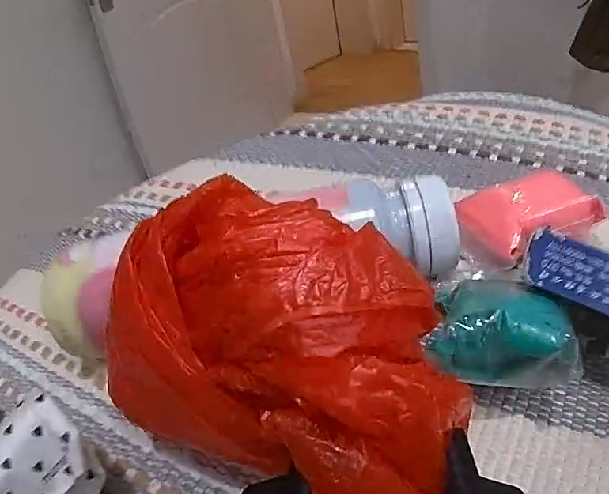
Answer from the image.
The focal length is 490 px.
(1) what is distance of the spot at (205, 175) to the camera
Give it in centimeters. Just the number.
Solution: 31.9
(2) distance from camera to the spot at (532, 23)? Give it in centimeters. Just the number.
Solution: 135.6
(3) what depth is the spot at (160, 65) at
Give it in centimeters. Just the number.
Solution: 160.4
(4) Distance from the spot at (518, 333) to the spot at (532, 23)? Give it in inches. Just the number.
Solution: 62.8
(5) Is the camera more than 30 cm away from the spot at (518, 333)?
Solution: nope
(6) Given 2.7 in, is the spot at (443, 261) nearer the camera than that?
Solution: nope
